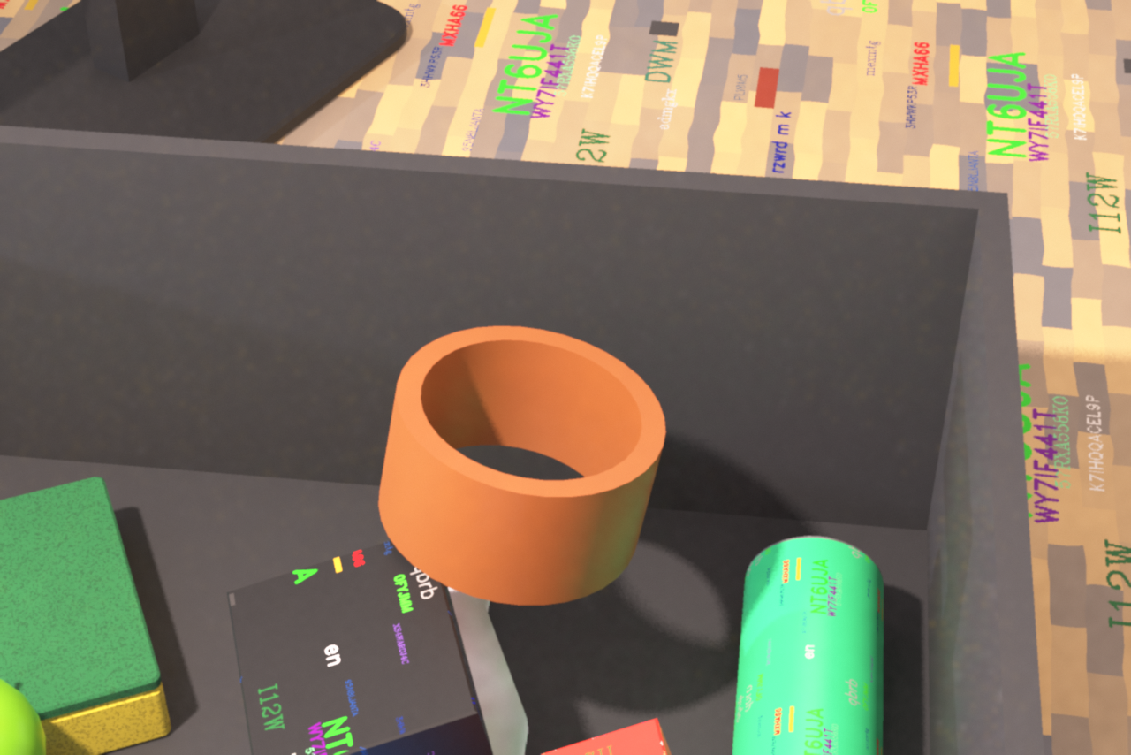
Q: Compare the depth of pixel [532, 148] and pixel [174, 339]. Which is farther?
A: Pixel [532, 148]
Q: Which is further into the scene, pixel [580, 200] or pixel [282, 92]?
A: Pixel [282, 92]
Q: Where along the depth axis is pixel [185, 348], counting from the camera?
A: 84 centimeters
